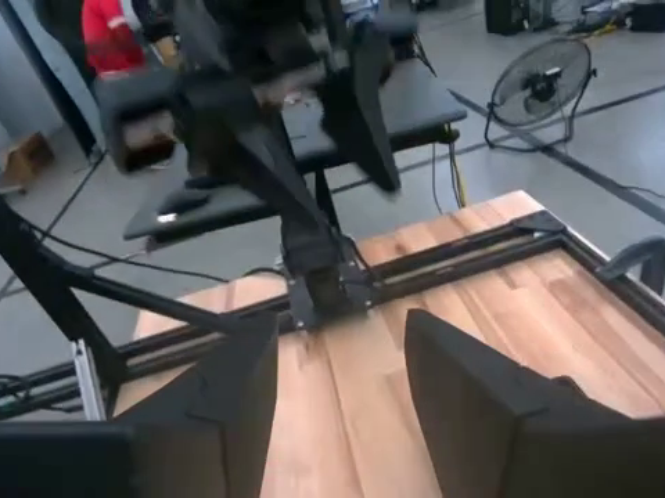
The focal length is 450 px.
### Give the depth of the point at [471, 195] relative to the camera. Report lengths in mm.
2502

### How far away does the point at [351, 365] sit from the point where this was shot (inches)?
24.4

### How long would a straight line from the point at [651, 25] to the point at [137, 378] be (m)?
4.693

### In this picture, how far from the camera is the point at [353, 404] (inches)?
22.3

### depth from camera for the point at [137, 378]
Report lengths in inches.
27.2

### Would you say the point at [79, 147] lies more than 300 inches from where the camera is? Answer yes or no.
no

